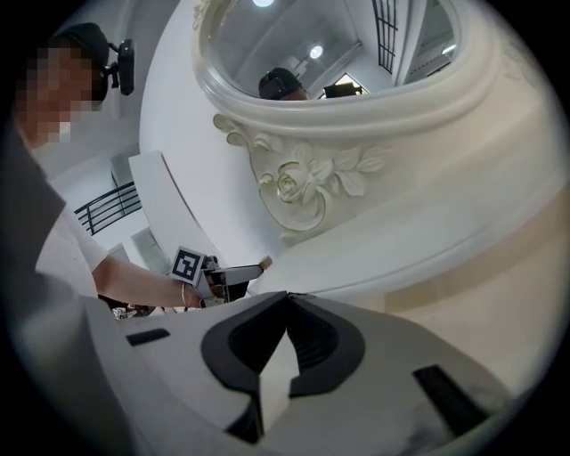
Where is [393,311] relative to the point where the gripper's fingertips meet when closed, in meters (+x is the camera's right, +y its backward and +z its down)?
(0.123, -0.002, 0.041)

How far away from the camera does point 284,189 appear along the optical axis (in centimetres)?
20.4

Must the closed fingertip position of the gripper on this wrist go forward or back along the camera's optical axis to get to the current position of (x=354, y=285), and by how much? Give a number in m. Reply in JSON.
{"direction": "back", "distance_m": 0.027}

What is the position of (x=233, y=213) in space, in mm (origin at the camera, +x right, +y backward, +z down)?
(-188, -460, -43)

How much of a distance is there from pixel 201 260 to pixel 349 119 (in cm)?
32.8

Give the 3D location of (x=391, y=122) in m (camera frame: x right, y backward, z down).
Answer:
(0.111, -0.099, -0.109)

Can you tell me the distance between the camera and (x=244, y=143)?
0.743ft

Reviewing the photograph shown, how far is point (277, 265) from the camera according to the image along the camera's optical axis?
23.4cm

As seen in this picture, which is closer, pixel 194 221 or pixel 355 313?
pixel 355 313

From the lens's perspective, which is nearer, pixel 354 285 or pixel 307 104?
pixel 354 285

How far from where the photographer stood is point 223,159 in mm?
368

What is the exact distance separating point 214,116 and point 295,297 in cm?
34.1

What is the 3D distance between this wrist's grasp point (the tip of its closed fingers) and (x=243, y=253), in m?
0.494

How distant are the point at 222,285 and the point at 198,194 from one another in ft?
1.721

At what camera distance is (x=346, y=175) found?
0.530ft

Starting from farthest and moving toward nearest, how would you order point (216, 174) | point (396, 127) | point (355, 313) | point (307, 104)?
point (216, 174), point (307, 104), point (396, 127), point (355, 313)

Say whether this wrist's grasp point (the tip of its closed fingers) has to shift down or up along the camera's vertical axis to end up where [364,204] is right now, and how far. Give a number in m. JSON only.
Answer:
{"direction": "up", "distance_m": 0.081}

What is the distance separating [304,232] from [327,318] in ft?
0.584

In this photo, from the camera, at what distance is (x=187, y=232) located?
0.696 meters

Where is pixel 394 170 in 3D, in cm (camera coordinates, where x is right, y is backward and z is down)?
(12.7, -12.6, -6.4)

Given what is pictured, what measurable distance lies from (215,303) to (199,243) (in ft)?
2.034

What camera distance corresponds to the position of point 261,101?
159mm

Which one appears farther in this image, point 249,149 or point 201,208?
point 201,208

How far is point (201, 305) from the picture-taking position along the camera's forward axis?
228 millimetres

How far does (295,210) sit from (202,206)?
57.6 cm

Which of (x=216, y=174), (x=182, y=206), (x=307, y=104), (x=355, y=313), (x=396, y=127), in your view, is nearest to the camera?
(x=355, y=313)

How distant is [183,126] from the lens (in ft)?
1.368
